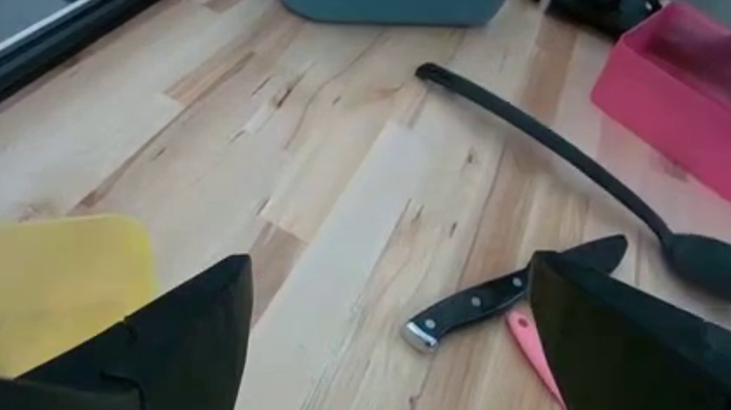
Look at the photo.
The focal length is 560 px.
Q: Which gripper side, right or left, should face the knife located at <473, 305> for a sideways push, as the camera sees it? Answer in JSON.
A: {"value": "right"}
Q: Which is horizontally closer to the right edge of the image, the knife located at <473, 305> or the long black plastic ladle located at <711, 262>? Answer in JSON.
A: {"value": "the long black plastic ladle"}
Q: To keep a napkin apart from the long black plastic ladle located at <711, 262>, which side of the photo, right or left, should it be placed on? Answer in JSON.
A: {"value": "left"}
